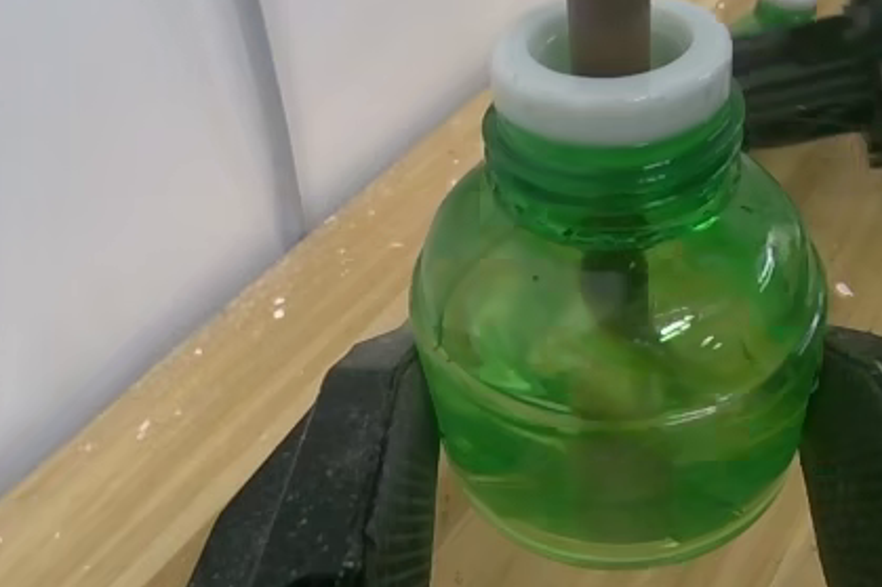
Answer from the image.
- Work out how long the round translucent green bottle @ (619, 280) is. Give it in inches. No need to be exact. Leave out the unit.
= 2
